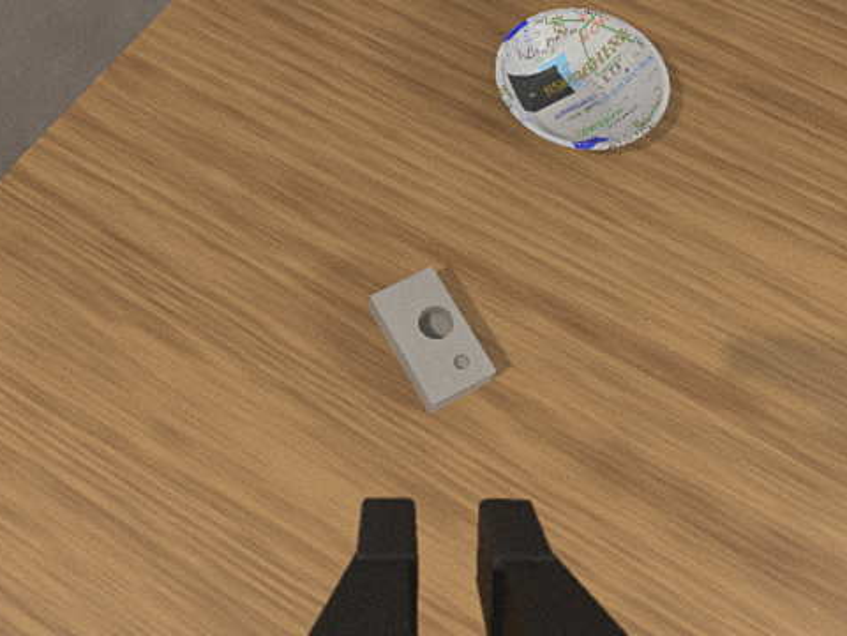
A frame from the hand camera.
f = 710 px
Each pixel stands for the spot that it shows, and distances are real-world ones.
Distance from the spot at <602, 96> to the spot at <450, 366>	25 centimetres
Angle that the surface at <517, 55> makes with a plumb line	41 degrees
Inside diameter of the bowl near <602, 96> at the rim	12 centimetres
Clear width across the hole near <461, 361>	1 centimetre
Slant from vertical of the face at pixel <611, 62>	47 degrees
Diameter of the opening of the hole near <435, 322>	2 centimetres
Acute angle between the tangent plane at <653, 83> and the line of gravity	38 degrees
